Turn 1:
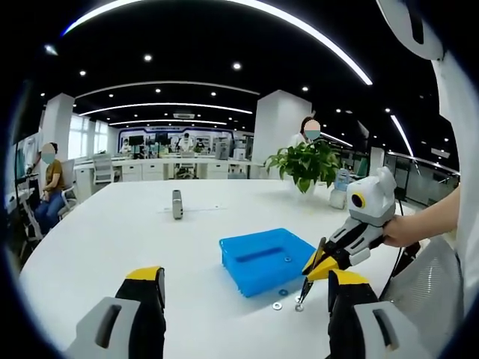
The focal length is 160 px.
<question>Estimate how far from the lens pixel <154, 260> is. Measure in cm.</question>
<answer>Around 26.8 cm.</answer>
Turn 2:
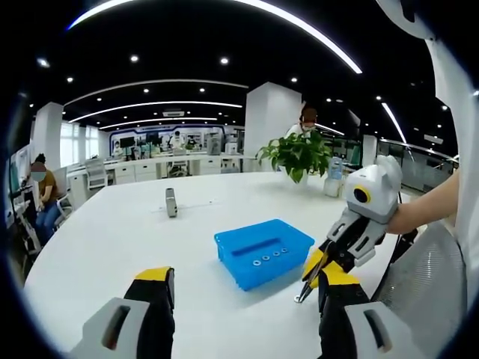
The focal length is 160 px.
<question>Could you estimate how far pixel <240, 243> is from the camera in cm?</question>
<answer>Maybe 32.3 cm.</answer>
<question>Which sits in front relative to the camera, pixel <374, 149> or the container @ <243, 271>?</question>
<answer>The container @ <243, 271> is closest.</answer>
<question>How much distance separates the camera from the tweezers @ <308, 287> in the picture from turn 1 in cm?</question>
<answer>The depth is 19.4 cm.</answer>
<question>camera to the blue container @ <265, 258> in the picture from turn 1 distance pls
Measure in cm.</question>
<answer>It's about 32.7 cm away.</answer>
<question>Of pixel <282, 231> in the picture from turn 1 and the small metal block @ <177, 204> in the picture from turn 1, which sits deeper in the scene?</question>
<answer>the small metal block @ <177, 204> in the picture from turn 1</answer>
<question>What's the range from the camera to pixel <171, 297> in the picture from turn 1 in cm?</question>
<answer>Somewhere near 19.3 cm.</answer>
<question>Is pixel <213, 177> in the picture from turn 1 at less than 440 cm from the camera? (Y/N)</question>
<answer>Y</answer>
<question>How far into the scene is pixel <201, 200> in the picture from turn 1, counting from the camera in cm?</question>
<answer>That's 66.5 cm.</answer>
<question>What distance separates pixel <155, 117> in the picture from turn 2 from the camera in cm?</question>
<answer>Pixel <155, 117> in the picture from turn 2 sits about 435.5 cm away.</answer>
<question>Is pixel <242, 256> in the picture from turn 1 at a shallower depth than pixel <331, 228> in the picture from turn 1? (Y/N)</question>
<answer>Y</answer>
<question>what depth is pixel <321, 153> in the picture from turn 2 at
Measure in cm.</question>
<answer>The camera is 68.6 cm from pixel <321, 153> in the picture from turn 2.</answer>
